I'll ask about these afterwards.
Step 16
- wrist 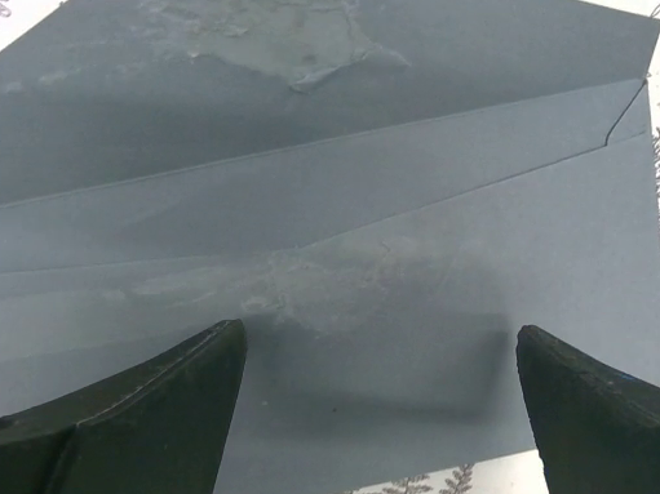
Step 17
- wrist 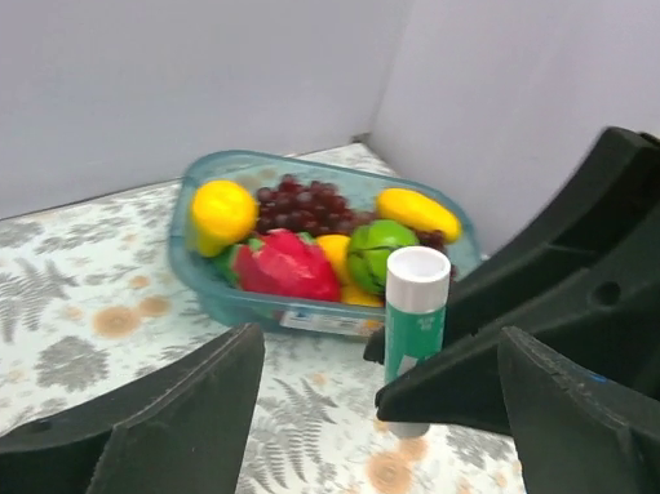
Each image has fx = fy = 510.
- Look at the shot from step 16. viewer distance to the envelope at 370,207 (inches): 6
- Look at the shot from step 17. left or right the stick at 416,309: right
